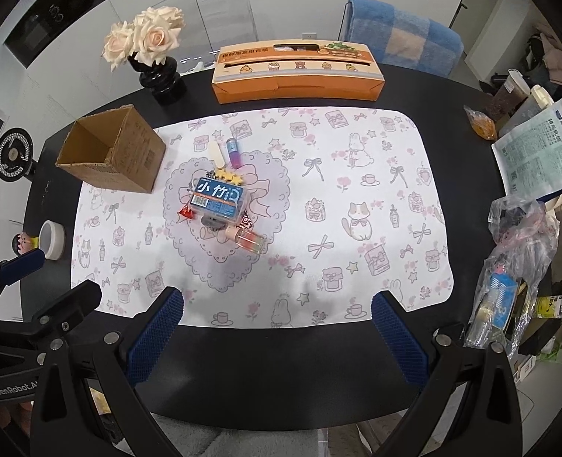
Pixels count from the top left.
Prompt: Quick one: depth of the surface at <342, 346> (cm)?
Response: 31.3 centimetres

Prompt: Quick one: depth of the surface at <316, 132> (cm)?
Response: 39.0 centimetres

Prompt: Quick one: depth of the surface at <371, 50> (cm)?
Response: 51.9 centimetres

Prompt: Quick one: depth of the surface at <319, 128> (cm)?
Response: 39.3 centimetres

Prompt: Quick one: depth of the surface at <269, 86> (cm)?
Response: 37.4 centimetres

Prompt: Quick one: depth of the surface at <170, 112> (cm)?
Response: 42.2 centimetres

